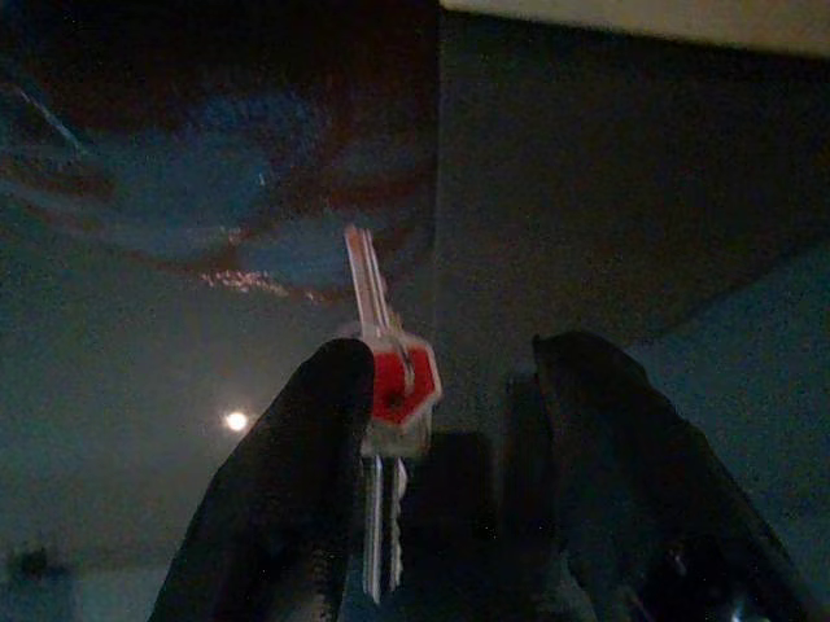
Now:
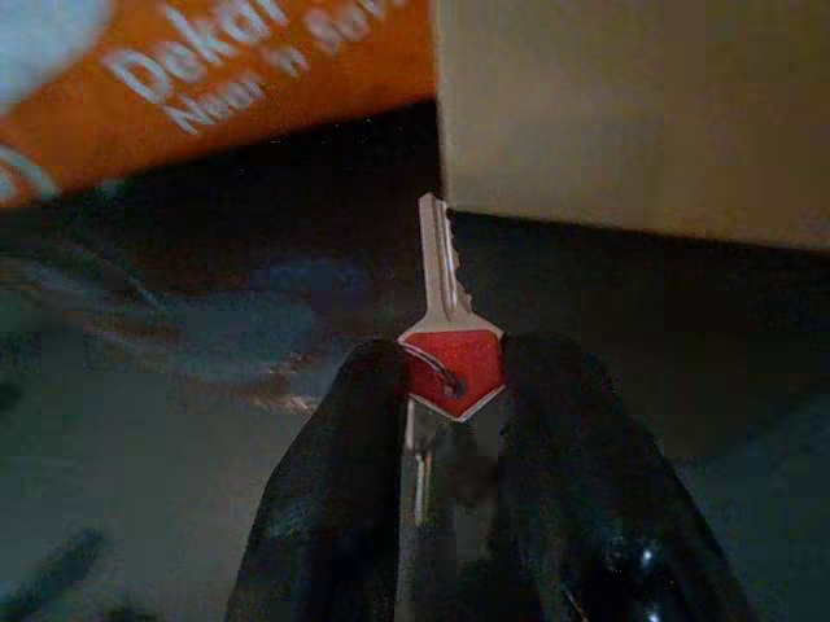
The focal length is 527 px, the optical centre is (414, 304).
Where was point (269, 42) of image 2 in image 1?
out of view
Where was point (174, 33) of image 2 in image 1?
out of view
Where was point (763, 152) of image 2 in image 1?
out of view
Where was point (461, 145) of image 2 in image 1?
out of view
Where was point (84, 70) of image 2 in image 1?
out of view
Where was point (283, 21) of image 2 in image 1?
out of view
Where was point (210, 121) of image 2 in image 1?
out of view
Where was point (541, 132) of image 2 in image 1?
out of view
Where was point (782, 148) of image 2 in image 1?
out of view
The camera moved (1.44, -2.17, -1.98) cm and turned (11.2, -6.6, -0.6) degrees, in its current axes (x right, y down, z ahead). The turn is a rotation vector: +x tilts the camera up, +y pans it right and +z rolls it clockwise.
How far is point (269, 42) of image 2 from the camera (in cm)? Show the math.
In image 1: out of view, so can't triangulate
Depth ≈ 15.7 cm
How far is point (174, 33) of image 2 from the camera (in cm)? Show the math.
In image 1: out of view, so can't triangulate
Depth ≈ 15.1 cm
